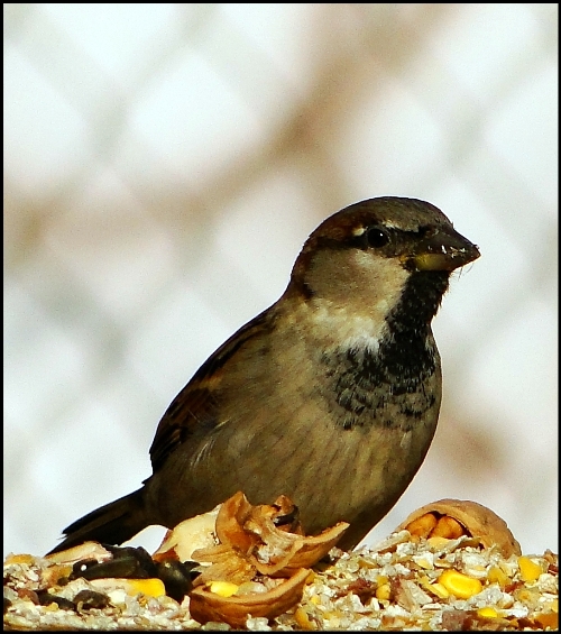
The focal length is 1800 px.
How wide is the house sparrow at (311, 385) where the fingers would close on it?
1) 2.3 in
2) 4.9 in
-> 1
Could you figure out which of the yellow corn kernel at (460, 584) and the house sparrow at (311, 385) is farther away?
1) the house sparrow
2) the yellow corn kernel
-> 1
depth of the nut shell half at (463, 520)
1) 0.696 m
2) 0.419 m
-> 2
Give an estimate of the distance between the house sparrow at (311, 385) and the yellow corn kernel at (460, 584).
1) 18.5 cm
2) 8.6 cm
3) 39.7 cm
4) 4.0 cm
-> 2
